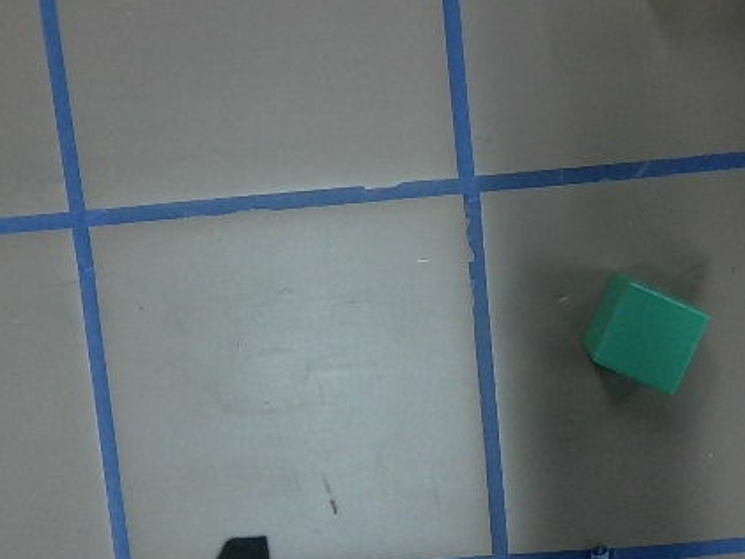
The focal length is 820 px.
- Let me know the depth of the green block. [mm] A rough figure will do. Reply in plain English.
- The picture puts the green block at a depth of 448 millimeters.
- What's the minimum gripper opening that fits around the green block in mm? A rough figure will do. Reply in plain English.
- Side to side, the width of the green block is about 56 millimeters.
